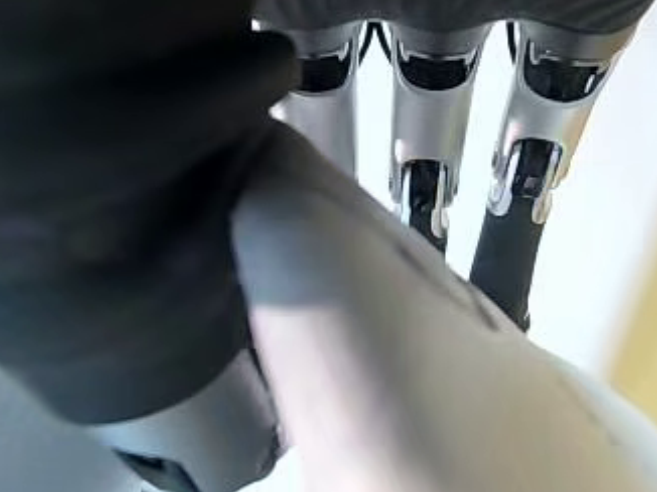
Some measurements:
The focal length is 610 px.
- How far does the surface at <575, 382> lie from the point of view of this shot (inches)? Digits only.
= 3.1
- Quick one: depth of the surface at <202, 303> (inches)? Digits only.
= 2.7
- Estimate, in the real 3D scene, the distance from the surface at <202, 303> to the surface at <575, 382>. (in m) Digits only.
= 0.048
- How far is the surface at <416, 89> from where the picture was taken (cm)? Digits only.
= 11.7
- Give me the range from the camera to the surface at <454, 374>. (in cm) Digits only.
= 6.4
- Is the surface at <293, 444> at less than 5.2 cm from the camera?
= no
